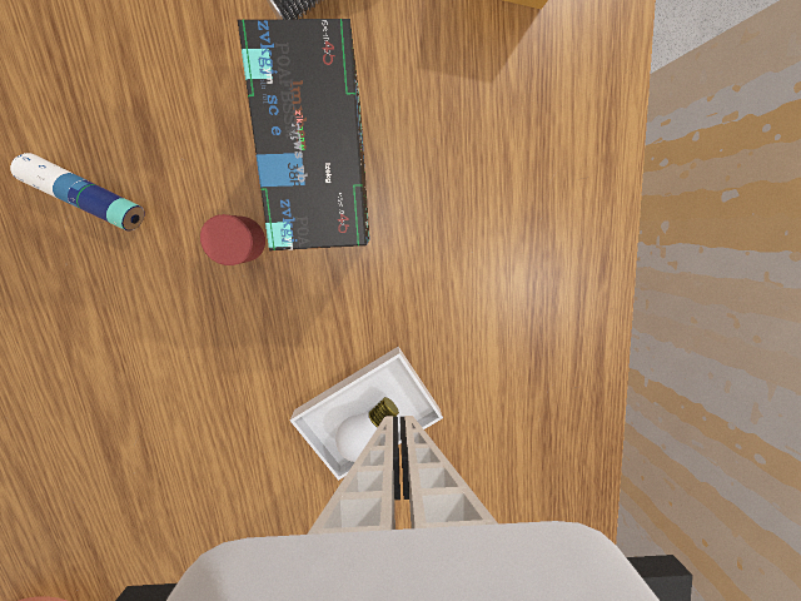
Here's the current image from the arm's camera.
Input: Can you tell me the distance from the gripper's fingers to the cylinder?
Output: Around 153 millimetres.
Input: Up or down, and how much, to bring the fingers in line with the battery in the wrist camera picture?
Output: 124 millimetres up.
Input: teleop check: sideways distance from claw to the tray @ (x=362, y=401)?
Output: 28 millimetres to the left.
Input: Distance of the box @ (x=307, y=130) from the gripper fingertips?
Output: Around 140 millimetres.
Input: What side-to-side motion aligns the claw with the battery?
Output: 195 millimetres to the left.
